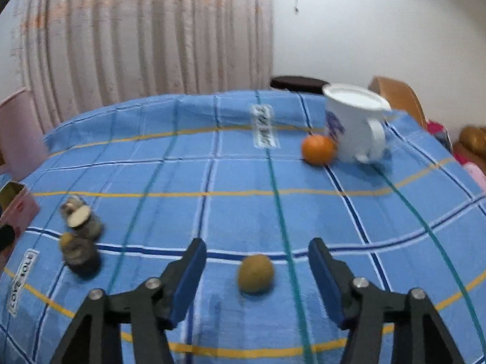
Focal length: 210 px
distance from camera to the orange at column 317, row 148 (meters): 0.265
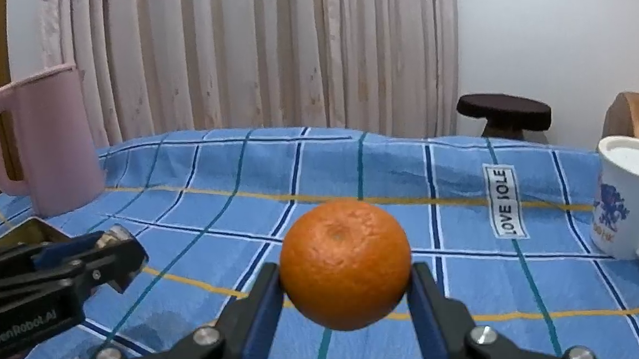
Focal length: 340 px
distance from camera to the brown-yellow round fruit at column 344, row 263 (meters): 0.102
